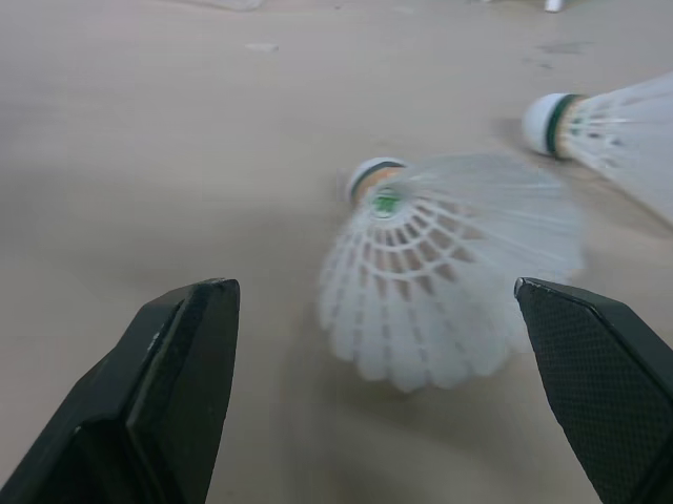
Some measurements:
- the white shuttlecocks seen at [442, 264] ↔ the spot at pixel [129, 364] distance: 10.8 cm
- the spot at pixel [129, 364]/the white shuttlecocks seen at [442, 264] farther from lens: the white shuttlecocks seen at [442, 264]
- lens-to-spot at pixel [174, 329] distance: 6.8 cm
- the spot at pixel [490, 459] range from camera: 8.7 cm
